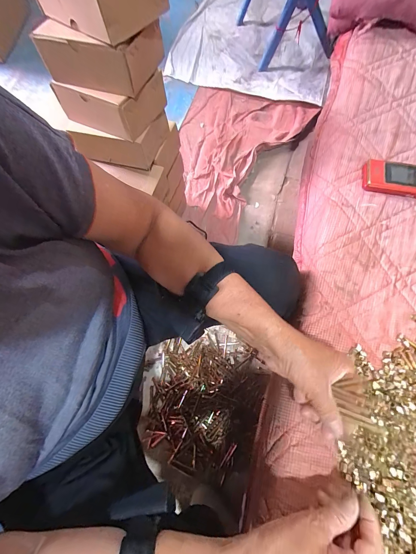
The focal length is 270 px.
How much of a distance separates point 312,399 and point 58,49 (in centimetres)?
64.9

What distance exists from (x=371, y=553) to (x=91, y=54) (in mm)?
724

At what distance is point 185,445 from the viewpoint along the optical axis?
712 millimetres

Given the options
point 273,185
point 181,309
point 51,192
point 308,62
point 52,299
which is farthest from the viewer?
point 308,62

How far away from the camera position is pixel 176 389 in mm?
773

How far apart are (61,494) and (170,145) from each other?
67.5cm

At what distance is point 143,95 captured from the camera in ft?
1.646

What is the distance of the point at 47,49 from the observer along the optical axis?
1.485 ft

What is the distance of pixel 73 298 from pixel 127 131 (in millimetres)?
385

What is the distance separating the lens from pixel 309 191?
0.498 metres

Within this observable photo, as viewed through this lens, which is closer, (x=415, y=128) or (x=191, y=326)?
(x=191, y=326)

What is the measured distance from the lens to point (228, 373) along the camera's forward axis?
780 millimetres

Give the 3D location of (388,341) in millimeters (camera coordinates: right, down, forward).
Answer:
(251, 89, 373)

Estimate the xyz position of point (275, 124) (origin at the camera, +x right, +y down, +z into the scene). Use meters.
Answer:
(0.269, -0.610, 1.068)

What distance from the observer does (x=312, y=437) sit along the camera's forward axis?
13.26 inches

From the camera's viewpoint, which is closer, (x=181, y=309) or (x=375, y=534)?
(x=375, y=534)

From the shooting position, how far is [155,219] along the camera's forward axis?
0.350 metres

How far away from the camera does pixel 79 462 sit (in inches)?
14.84

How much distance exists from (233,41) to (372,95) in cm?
93.6

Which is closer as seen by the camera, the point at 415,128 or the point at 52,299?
the point at 52,299

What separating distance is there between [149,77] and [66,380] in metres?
0.528

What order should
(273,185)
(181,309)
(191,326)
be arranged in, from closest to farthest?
1. (191,326)
2. (181,309)
3. (273,185)

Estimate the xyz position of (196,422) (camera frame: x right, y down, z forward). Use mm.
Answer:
(-32, 395, 723)
